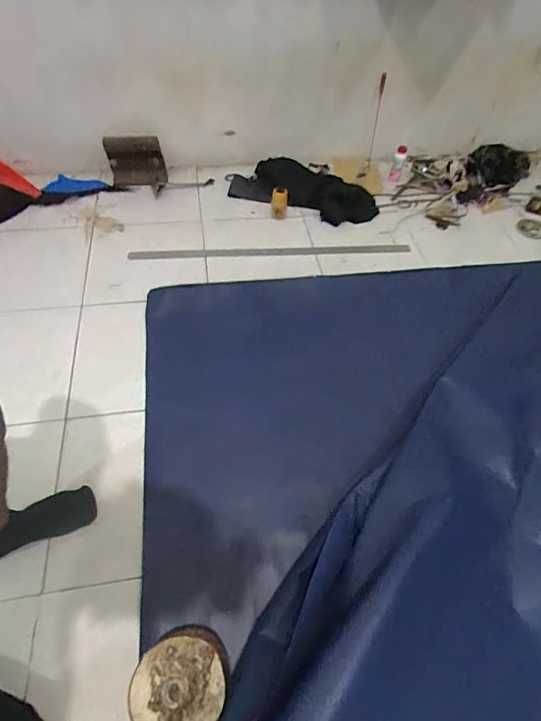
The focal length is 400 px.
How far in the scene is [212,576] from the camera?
2.877 feet

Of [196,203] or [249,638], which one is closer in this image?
[249,638]

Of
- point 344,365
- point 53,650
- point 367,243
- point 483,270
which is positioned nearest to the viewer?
point 53,650

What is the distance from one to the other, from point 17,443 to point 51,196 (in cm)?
106.6

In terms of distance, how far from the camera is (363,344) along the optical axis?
1.258 meters

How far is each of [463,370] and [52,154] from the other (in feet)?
5.558

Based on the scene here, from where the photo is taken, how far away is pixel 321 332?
1.305 meters

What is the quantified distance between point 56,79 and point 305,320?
1.229 meters

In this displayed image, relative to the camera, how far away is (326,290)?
134.7 centimetres

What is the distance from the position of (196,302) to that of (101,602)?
852mm

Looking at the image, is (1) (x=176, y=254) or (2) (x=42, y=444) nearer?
(2) (x=42, y=444)

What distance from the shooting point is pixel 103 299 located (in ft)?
4.343

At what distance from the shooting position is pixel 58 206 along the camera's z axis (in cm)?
153.7

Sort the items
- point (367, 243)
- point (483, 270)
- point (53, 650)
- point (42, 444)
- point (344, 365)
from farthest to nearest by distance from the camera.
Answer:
1. point (367, 243)
2. point (483, 270)
3. point (344, 365)
4. point (42, 444)
5. point (53, 650)

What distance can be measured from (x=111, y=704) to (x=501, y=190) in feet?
7.315

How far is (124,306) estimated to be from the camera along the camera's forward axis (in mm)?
1309

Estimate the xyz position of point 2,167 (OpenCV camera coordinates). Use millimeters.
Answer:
(-981, -706, 1482)

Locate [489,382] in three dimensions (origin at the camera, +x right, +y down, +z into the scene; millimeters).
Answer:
(640, 64, 1186)

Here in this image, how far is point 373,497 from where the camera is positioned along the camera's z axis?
90.1 centimetres

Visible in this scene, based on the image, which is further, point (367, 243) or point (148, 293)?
point (367, 243)

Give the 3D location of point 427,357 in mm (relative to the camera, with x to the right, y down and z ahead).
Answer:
(460, -10, 1190)

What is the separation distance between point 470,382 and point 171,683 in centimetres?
100.8

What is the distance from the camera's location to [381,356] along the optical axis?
1.238m
